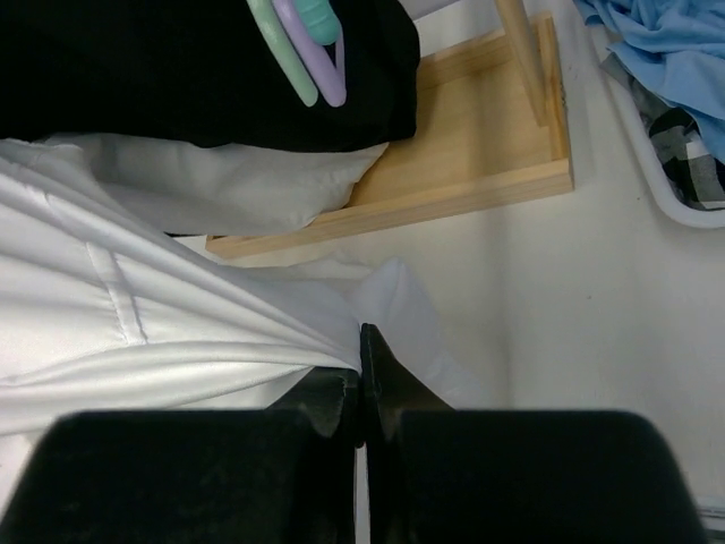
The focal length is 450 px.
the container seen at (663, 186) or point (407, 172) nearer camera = the container seen at (663, 186)
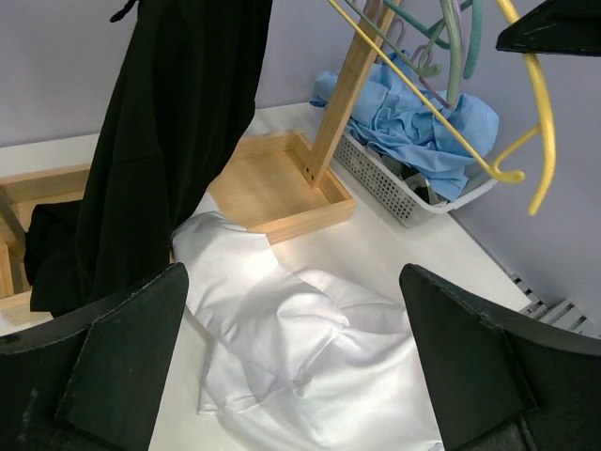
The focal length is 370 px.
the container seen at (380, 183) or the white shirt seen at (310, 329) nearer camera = the white shirt
